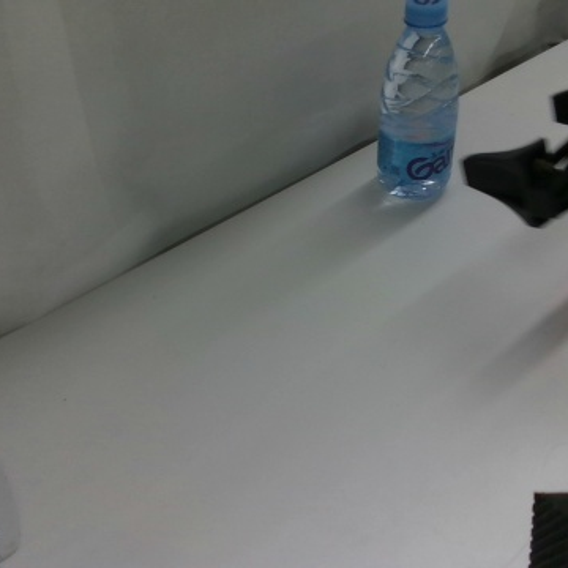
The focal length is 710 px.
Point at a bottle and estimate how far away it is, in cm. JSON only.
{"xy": [422, 73], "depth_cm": 55.9}
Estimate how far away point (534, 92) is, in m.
0.747
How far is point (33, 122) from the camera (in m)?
0.458
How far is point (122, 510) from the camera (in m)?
0.434
